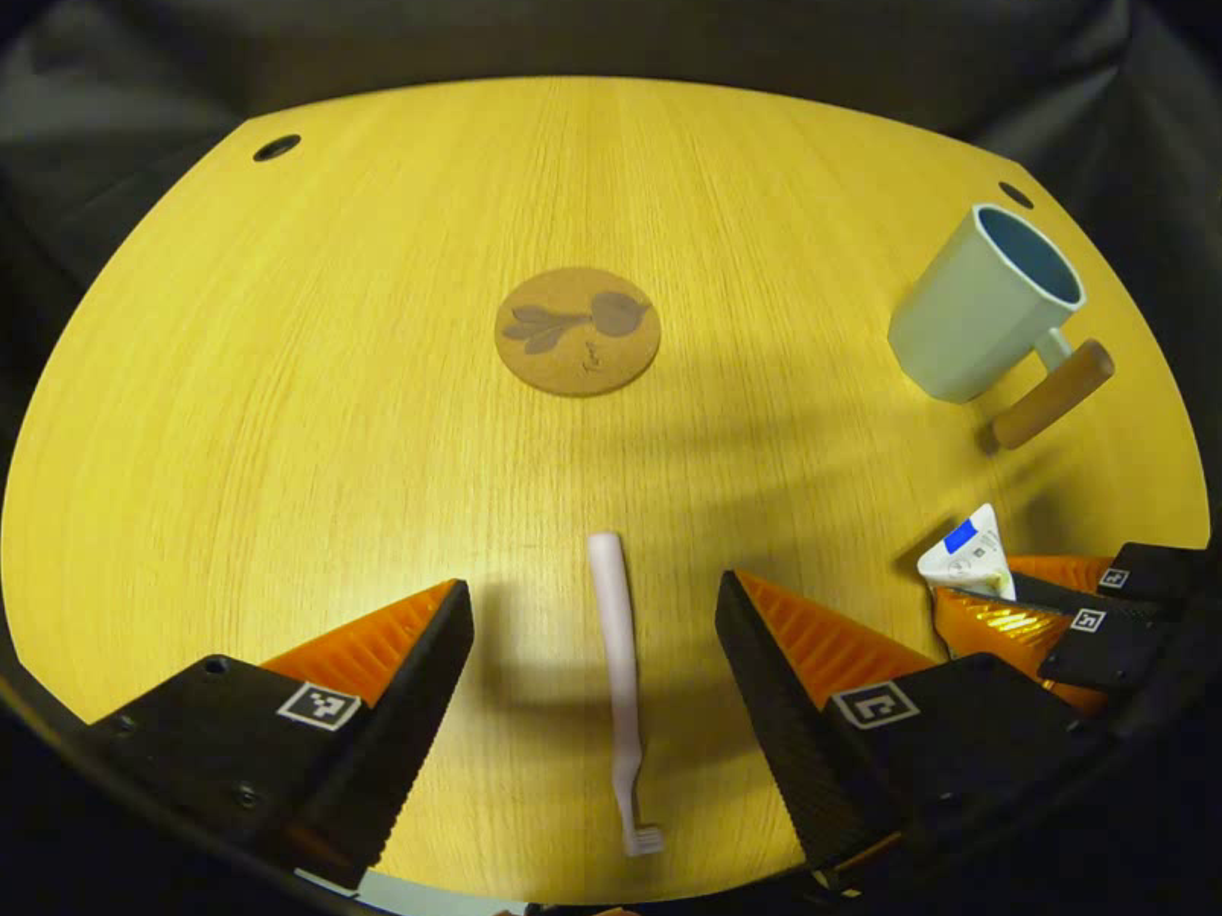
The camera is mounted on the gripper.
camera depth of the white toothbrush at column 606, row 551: 0.18 m
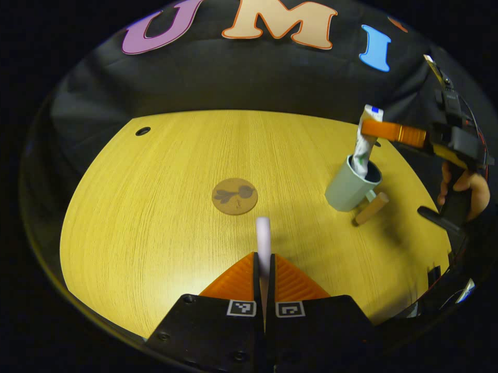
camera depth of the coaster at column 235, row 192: 0.29 m
